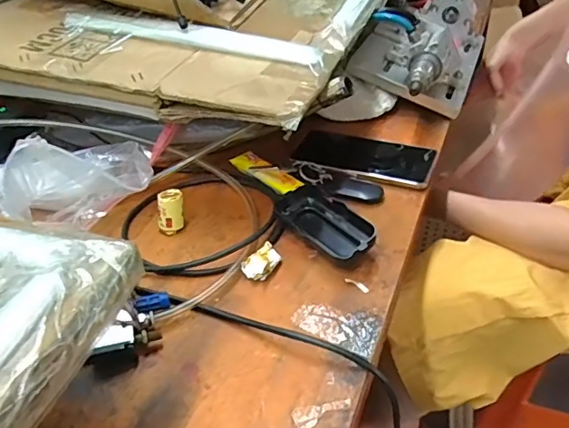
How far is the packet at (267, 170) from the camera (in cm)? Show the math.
Edges: (237, 156), (294, 190)
True size ≈ 7.8 cm
Apparent size = √((294 - 237)² + (190 - 156)²) = 66 px
Focal length ≈ 520 px
Depth = focal length · true size / apparent size = 520 · 7.8 / 66 = 61.5 cm
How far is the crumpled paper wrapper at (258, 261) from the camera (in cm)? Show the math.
Edges: (246, 277), (276, 250)
True size ≈ 3.8 cm
Apparent size = √((276 - 246)² + (277 - 250)²) = 40 px
Depth = focal length · true size / apparent size = 520 · 3.8 / 40 = 49.4 cm
